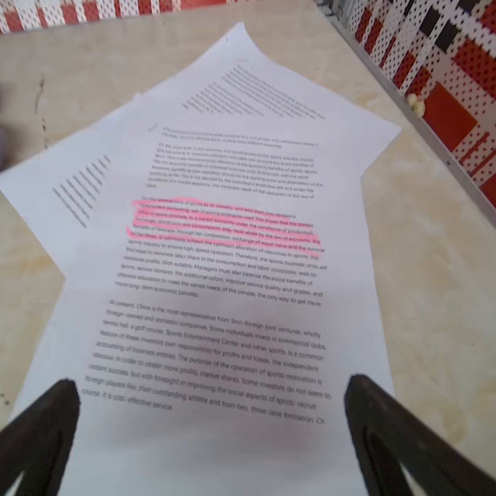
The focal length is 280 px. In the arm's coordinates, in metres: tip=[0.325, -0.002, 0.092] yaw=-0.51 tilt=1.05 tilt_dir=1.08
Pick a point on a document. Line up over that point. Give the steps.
Document: at (212, 333)
Going straight down, the gripper lands at: (213, 418)
Offset right in the image ≈ 0.000 m
Offset up in the image ≈ 0.046 m
Image right, in the arm's axes = (cos(yaw), sin(yaw)) = (cos(-0.51), sin(-0.51)) = (0.873, -0.488)
Image up, in the arm's axes = (-sin(yaw), cos(yaw)) = (0.488, 0.873)
Move = offset right × image right + offset up × image up = 0.000 × (0.873, -0.488) + 0.046 × (0.488, 0.873) = (0.022, 0.040) m
New position = tip + move = (0.325, -0.002) + (0.022, 0.040) = (0.347, 0.038) m
Length of the move = √(0.022² + 0.040²) = 0.046 m
Already lined up (within 0.02 m)? 0.046 ≥ 0.02, so no
